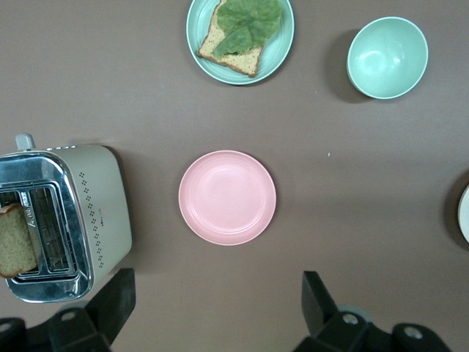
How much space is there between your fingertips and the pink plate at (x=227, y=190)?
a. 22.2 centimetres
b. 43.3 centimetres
b
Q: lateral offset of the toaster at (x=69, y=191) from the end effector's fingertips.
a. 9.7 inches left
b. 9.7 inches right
a
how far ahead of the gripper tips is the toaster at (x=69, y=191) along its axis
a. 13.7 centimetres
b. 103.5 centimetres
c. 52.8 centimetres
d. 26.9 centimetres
d
